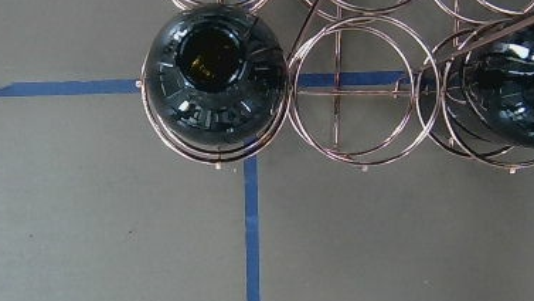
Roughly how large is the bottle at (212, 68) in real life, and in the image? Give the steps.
Real size ≈ 7.2 cm
Edges: (192, 9), (238, 146)
Size in the image = sqrt((238 - 192)^2 + (146 - 9)^2) = 145 px
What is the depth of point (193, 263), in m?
0.501
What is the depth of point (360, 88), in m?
0.489
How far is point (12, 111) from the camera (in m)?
0.483
